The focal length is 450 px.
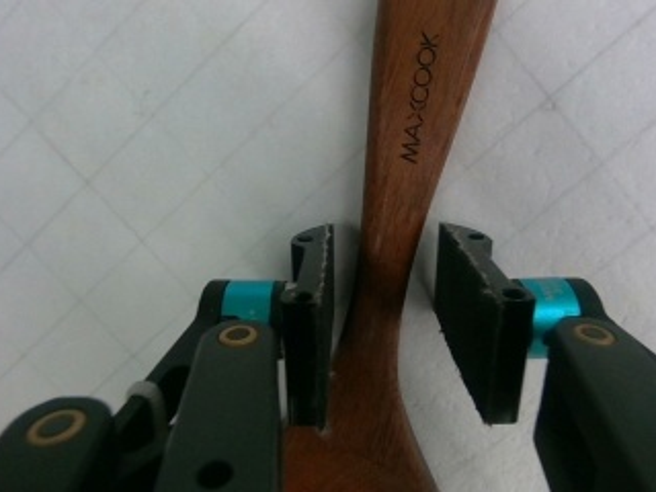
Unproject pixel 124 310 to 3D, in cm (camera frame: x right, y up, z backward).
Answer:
(-5.3, -1.7, -11.7)

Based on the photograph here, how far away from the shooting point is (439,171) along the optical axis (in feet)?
0.297

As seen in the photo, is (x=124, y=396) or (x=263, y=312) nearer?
(x=263, y=312)

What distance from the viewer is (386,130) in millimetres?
85

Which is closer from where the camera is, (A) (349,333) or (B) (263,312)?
(B) (263,312)

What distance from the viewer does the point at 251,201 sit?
0.357ft

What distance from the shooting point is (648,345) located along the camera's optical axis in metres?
0.106

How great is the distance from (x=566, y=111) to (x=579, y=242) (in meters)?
0.031

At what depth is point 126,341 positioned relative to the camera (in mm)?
118

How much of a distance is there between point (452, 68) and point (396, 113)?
1.3 cm

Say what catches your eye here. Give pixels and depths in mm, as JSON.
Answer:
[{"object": "long flat handle", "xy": [404, 206], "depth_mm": 89}]

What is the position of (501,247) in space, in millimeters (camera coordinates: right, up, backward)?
(42, 0, -106)

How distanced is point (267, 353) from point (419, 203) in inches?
1.79

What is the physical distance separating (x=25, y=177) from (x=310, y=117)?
0.242ft

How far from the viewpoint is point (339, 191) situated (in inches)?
4.17

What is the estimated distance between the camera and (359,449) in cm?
9.4

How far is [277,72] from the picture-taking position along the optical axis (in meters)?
0.102

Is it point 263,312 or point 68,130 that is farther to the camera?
point 68,130
